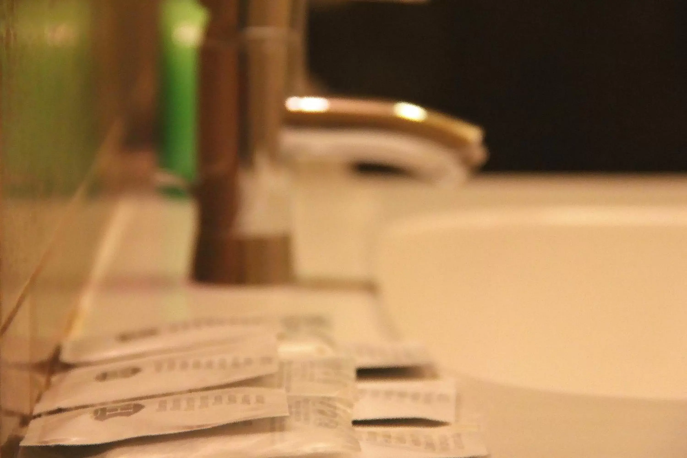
Q: distance camera the point at (320,375)
A: 427mm.
Q: I need to know if the point at (179,363) is closer than 1000mm to the camera. True or false?
A: True.
Q: Range to the soap packet wrapper at (155,416)?
A: 390mm.
